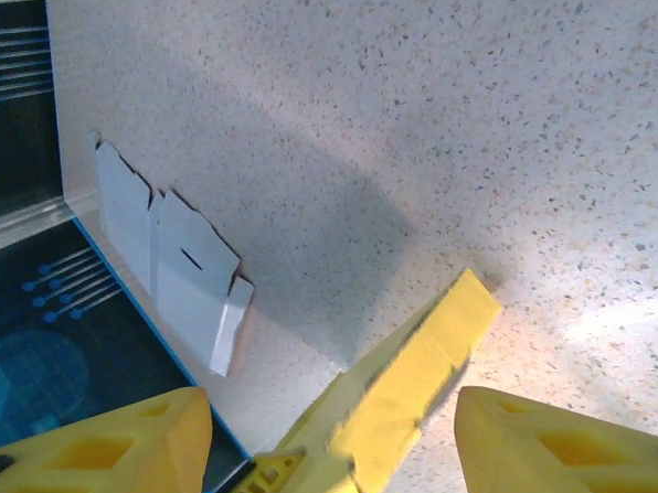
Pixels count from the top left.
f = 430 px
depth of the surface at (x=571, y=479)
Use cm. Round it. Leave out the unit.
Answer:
6
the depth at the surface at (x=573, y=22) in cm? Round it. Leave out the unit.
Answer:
18
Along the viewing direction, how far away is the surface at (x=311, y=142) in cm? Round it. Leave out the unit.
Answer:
31
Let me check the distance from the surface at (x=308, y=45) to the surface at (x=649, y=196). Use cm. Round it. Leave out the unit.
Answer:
21
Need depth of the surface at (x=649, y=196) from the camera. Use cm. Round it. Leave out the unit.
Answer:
19
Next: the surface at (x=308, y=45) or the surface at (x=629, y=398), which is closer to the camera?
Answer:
surface at (x=629, y=398)
